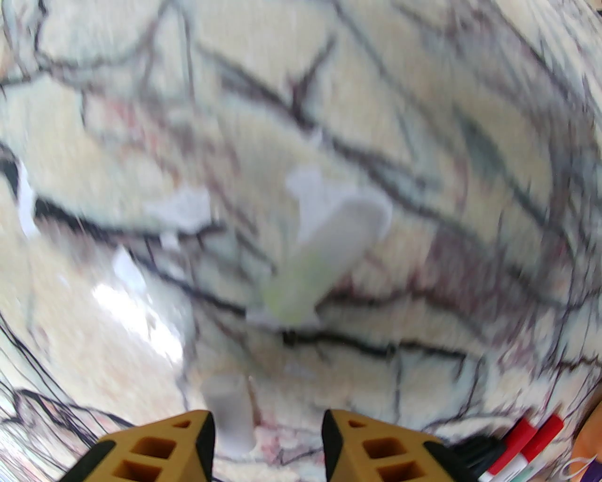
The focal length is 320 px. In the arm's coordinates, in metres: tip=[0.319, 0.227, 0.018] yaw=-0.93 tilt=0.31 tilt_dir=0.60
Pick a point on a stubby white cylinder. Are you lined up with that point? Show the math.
Stubby white cylinder: pixel (226, 395)
Spot straight below the gripper: (276, 372)
Error right in the picture ≈ -0.018 m
Error up in the picture ≈ -0.008 m
Picture right, in the arm's axes = (cos(yaw), sin(yaw)) = (cos(-0.93), sin(-0.93)) = (0.598, -0.802)
Picture up, in the arm's axes = (-sin(yaw), cos(yaw)) = (0.802, 0.598)
Move = error right · picture right + error up · picture up = -0.018 · (0.598, -0.802) + (-0.008) · (0.802, 0.598) = (-0.017, 0.010) m
Target = tip + move = (0.319, 0.227) + (-0.017, 0.010) = (0.302, 0.237) m
Length of the move = √((-0.017)² + 0.010²) = 0.01972 m
Lined up (within 0.02 m)? 0.01972 < 0.02, so yes
